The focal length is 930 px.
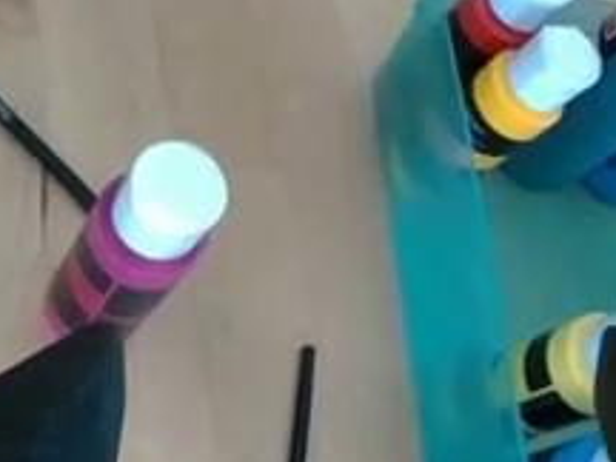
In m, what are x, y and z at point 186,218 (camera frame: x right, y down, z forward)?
(-0.032, -0.004, 0.241)

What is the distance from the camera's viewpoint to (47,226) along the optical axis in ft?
1.08

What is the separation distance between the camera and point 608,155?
415 millimetres

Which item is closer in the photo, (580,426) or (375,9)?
(580,426)

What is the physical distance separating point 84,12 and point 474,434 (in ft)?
0.73

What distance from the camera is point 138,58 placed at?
374 mm

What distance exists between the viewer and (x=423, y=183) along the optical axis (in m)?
0.37

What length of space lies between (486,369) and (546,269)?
4.66 inches

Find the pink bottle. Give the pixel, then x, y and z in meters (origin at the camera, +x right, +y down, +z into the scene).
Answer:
[141,235], at (-0.044, 0.001, 0.246)

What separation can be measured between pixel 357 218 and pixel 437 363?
0.07 m

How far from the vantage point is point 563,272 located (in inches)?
16.93

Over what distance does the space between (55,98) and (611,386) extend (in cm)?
28.6

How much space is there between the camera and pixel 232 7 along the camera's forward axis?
0.41 meters

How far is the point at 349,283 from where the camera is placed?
37.5 cm

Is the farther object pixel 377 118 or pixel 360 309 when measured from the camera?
pixel 377 118

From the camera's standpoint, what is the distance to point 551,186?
0.43 metres

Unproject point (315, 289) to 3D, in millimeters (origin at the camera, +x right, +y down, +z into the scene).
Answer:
(3, 23, 367)

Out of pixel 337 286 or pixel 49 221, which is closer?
pixel 49 221
